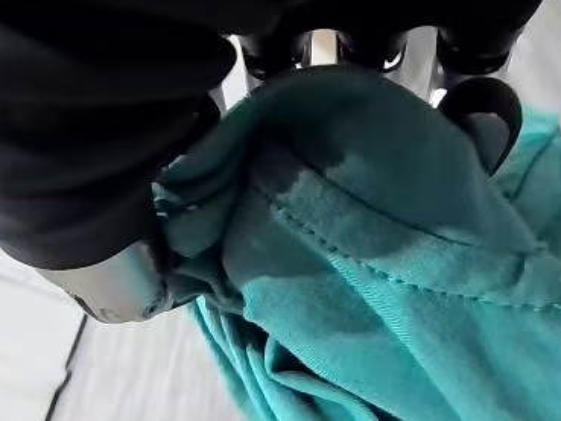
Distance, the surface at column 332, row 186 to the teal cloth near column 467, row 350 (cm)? 3.2
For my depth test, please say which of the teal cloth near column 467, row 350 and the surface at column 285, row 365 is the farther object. surface at column 285, row 365
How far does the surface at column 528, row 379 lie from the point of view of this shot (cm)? 6.4
